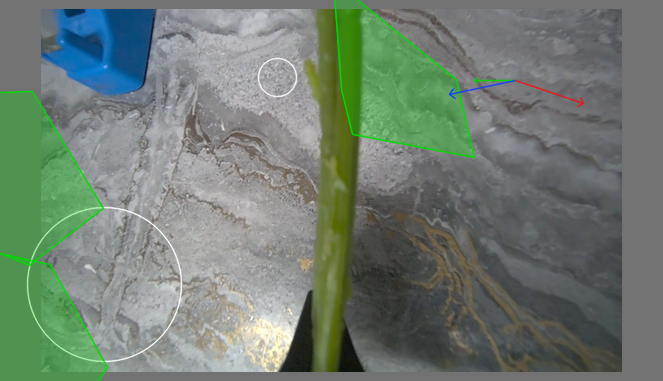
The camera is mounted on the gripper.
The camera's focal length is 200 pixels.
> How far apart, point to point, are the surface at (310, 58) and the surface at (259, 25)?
Approximately 5 cm.
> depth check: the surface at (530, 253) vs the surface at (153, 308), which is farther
The surface at (153, 308).
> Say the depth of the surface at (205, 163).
Approximately 15 cm.
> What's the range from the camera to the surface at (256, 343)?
Approximately 12 cm.
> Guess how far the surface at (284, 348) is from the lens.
Approximately 12 cm.
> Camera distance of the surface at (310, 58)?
Approximately 13 cm.
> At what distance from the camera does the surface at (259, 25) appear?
Approximately 15 cm.
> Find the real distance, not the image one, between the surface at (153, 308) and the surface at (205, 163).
Approximately 11 cm.
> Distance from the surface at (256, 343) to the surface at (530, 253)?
Approximately 15 cm.
